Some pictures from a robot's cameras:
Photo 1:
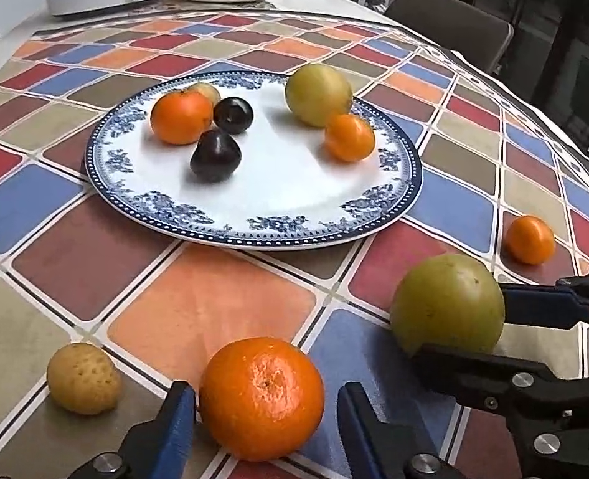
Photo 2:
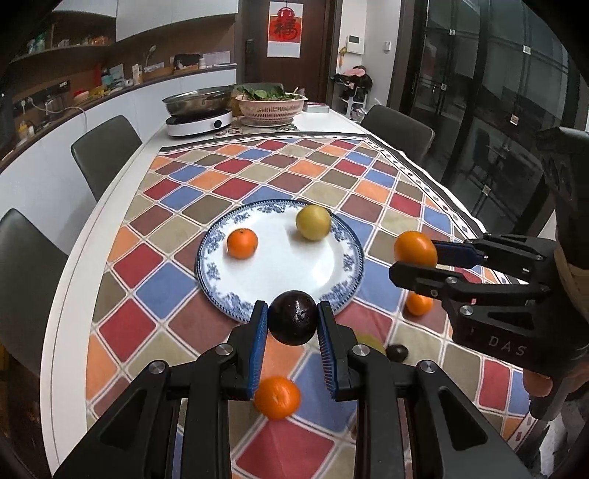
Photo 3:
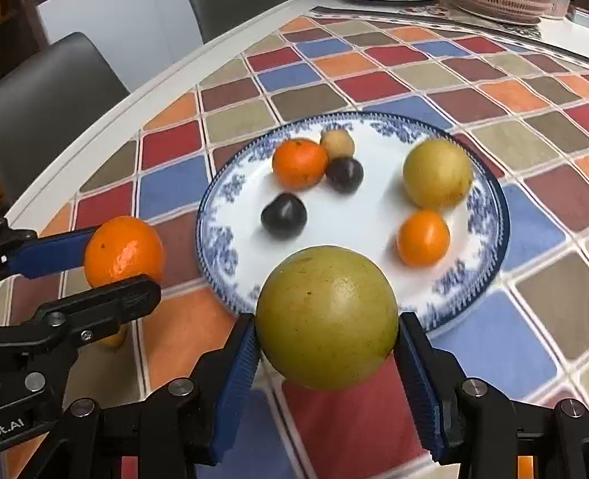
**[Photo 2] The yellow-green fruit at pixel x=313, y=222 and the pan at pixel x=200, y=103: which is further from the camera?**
pan

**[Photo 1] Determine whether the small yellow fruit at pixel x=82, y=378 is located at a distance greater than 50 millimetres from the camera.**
yep

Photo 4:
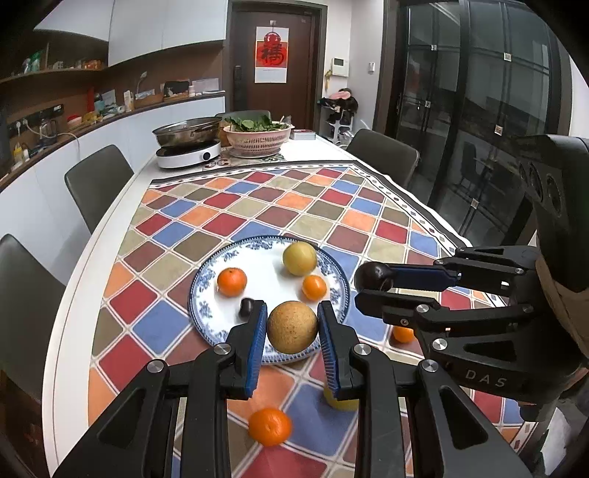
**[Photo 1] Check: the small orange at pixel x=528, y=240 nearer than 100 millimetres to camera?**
nope

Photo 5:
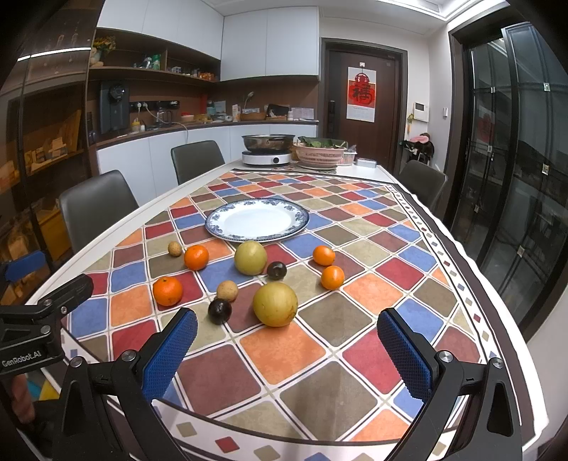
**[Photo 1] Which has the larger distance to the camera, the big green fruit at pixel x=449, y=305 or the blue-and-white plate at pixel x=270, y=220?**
blue-and-white plate

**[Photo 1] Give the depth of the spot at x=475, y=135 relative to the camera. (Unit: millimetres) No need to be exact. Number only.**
344

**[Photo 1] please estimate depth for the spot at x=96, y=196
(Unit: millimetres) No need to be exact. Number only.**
199

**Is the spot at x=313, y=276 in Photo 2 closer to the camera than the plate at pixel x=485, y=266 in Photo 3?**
nope

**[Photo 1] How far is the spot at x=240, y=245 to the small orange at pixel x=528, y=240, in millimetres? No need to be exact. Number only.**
168

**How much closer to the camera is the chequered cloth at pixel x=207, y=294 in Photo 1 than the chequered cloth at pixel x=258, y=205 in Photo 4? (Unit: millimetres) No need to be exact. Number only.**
323

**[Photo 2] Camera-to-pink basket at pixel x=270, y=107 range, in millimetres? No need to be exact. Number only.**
608

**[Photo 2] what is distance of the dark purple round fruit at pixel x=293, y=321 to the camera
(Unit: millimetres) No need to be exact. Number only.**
105

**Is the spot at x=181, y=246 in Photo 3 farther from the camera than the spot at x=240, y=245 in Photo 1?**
yep

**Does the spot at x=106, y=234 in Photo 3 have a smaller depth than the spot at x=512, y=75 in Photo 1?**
yep

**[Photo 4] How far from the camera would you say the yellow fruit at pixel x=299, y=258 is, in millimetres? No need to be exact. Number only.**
306

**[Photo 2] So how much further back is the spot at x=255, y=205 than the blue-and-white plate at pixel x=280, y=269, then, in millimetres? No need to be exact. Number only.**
72

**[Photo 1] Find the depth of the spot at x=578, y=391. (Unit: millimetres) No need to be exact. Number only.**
78

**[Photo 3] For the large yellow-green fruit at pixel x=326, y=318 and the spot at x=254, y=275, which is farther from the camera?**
spot at x=254, y=275

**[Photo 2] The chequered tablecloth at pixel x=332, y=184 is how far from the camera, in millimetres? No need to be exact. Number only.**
438

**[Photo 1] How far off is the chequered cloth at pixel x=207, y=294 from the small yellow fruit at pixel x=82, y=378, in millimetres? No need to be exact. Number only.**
68

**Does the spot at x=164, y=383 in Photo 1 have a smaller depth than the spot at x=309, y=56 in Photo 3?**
yep

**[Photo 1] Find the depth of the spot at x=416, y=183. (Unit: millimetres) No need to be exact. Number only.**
225

